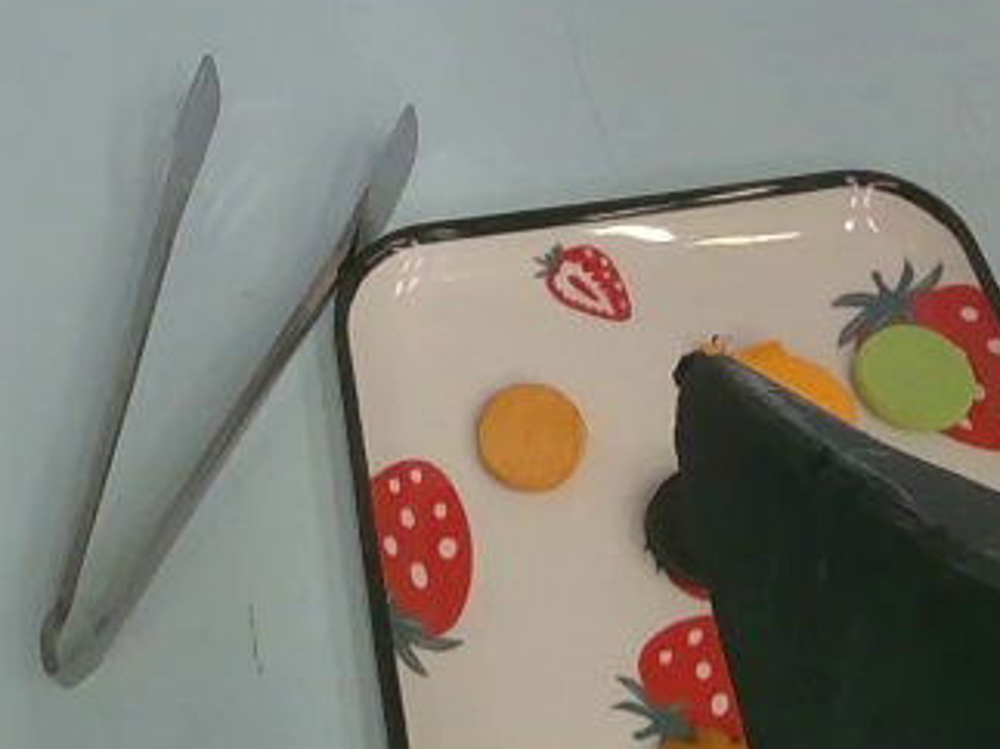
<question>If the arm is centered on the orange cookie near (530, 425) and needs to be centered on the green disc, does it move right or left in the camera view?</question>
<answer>Right</answer>
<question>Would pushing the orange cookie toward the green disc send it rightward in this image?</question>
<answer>Yes</answer>
